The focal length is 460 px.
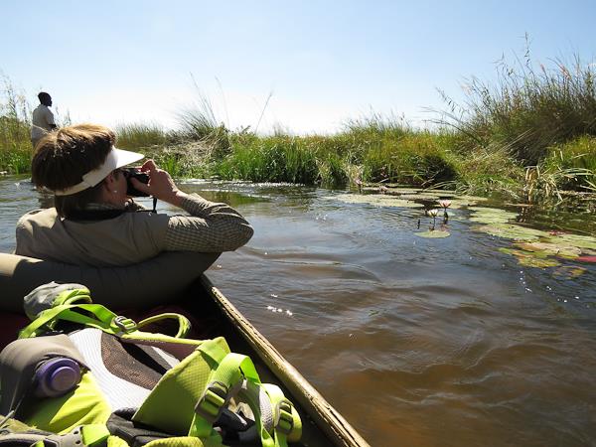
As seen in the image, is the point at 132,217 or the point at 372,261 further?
the point at 372,261

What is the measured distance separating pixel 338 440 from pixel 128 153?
139 cm

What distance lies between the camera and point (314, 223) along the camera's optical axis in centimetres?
484

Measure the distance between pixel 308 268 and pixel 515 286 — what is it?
1.31m

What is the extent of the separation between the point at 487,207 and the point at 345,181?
11.4ft

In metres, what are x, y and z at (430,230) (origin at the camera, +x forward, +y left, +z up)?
(4.04, -1.15, -0.06)

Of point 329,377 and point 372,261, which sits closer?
point 329,377

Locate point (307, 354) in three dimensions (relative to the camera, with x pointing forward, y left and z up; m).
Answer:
(1.99, -0.04, -0.56)

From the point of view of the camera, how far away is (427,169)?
7.58 metres

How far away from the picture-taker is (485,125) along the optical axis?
9109mm

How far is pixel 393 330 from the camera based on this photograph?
222cm

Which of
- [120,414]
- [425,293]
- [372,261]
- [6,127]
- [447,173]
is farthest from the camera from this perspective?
[6,127]

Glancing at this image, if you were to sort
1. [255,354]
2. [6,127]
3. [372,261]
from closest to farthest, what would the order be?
[255,354] < [372,261] < [6,127]

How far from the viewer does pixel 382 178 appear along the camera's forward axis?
834 cm

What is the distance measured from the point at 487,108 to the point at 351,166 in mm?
2917

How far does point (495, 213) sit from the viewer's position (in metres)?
4.83

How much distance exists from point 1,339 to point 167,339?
881 millimetres

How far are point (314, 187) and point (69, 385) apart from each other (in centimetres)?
747

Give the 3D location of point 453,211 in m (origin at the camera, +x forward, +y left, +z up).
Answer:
(5.28, -1.77, 0.14)

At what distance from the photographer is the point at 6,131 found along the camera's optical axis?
12.2 metres

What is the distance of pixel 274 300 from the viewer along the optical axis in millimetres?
2633

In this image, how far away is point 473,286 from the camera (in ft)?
9.22

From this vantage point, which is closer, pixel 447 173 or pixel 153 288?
pixel 153 288
